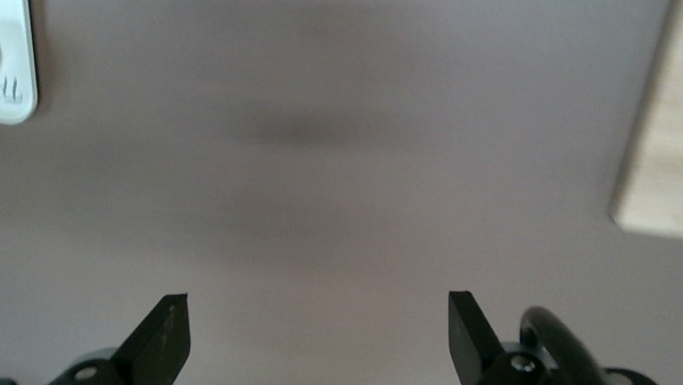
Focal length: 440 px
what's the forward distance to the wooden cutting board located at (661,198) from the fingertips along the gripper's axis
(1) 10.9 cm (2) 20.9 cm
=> (2) 20.9 cm
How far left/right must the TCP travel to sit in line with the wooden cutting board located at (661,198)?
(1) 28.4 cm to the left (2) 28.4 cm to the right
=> (2) 28.4 cm to the right
